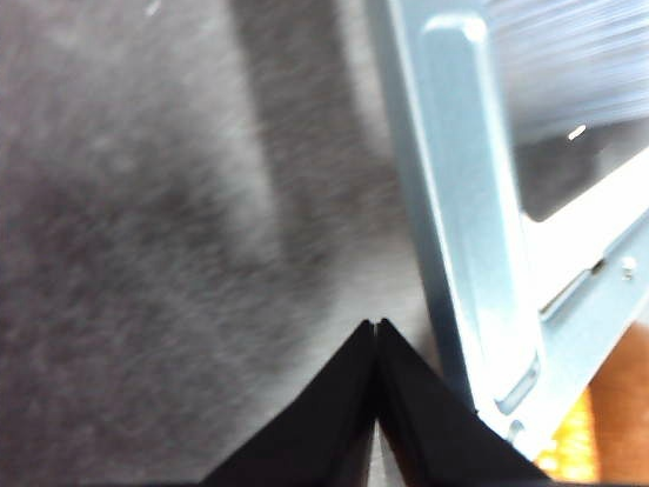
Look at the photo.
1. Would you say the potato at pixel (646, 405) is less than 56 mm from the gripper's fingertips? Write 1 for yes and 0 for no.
0
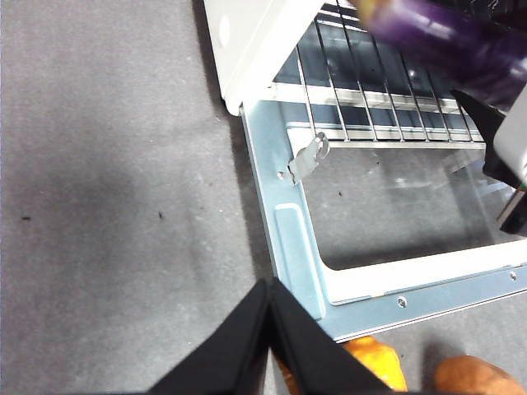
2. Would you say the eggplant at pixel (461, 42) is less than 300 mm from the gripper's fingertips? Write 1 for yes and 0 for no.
1
